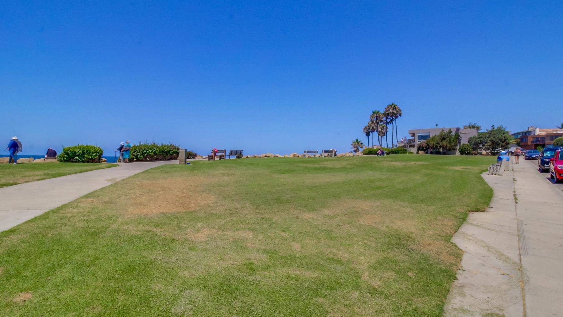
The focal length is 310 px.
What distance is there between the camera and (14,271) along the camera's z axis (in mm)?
3734

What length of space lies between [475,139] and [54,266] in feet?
294

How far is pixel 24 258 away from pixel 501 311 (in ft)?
19.3

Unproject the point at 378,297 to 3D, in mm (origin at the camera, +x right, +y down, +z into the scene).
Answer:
(1132, 1618, 3689)

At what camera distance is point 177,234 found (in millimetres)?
5456

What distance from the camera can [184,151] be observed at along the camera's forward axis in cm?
2011

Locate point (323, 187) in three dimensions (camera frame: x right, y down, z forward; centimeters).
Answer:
(156, 108, 1174)

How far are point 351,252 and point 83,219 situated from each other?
504 centimetres

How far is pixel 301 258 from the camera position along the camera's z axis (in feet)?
15.3

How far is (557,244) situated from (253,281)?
6126 millimetres

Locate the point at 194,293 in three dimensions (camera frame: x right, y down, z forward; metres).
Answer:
(-0.97, 1.50, 3.48)

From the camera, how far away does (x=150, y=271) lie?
3.94 metres

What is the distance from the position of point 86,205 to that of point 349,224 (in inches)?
234

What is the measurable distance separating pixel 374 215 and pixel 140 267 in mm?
5428

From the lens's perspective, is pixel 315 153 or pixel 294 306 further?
pixel 315 153

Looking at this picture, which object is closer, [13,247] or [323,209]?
[13,247]

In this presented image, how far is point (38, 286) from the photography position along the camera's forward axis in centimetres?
344

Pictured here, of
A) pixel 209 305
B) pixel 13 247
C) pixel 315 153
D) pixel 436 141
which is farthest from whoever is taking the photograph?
pixel 436 141

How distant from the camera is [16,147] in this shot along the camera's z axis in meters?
18.7

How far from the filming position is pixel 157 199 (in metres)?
8.46

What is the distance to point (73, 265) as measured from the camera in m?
3.96

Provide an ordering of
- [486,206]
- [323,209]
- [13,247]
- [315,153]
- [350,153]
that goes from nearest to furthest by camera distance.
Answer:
[13,247] → [323,209] → [486,206] → [315,153] → [350,153]

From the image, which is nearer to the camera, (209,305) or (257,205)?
(209,305)
